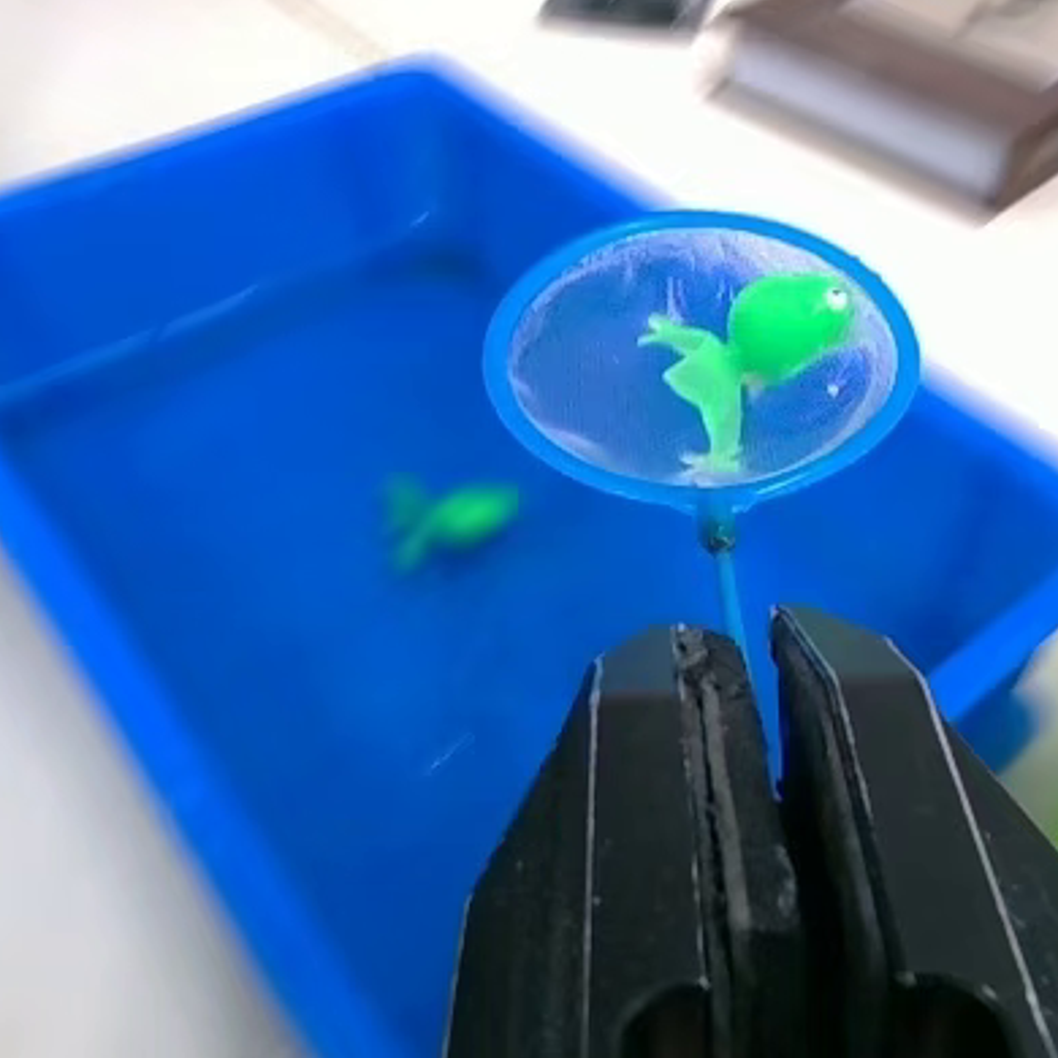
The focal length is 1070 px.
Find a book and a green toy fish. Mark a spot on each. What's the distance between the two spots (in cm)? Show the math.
Book: at (972, 66), depth ≈ 46.4 cm
Green toy fish: at (790, 318), depth ≈ 18.2 cm
Gap in the image plane ≈ 21.3 cm
Depth gap = 46.4 − 18.2 = 28.2 cm
Total distance = √(gap in the image plane² + depth gap²) = √(21.3² + 28.2²) = 35.3 cm
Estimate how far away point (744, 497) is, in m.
0.171
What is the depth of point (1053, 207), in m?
0.456
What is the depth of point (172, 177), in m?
0.321
